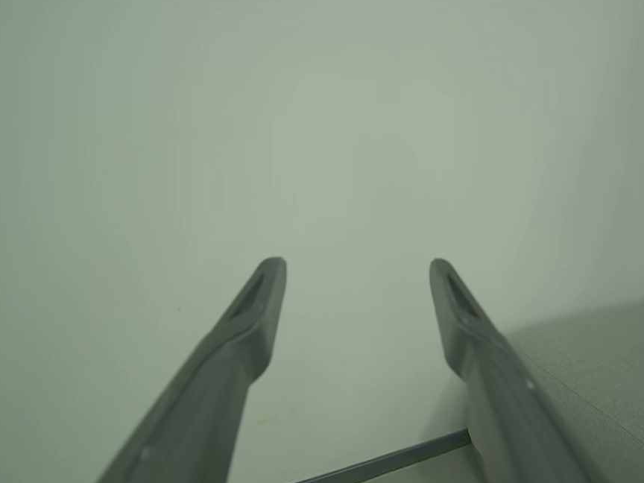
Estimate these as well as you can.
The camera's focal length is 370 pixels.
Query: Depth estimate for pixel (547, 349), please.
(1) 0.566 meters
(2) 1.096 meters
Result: 1
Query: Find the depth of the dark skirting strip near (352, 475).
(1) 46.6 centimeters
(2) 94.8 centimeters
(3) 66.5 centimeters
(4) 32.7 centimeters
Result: 3
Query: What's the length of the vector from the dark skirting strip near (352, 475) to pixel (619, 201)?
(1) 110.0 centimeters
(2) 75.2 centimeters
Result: 2
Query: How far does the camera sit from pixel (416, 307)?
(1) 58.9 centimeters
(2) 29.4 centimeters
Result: 1
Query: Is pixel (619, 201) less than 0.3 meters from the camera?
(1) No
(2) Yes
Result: 1
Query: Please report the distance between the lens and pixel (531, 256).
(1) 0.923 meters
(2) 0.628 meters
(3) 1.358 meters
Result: 2
